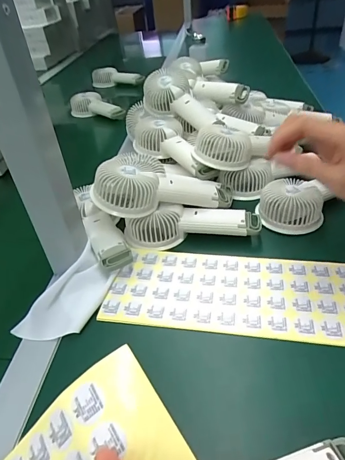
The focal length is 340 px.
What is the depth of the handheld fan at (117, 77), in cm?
106.7
